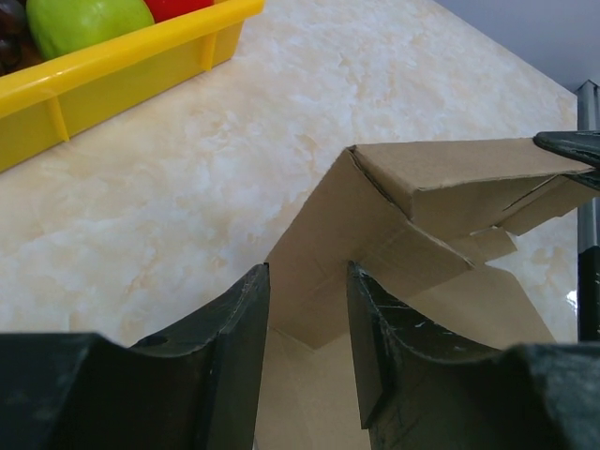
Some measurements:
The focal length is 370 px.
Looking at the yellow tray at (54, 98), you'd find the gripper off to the right in this shot.
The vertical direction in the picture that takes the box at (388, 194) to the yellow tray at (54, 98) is up.
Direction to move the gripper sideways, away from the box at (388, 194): left.
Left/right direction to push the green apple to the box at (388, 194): right.
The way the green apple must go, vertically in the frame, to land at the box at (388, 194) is down.
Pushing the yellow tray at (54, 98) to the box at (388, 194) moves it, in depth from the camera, closer
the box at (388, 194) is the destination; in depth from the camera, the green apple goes closer
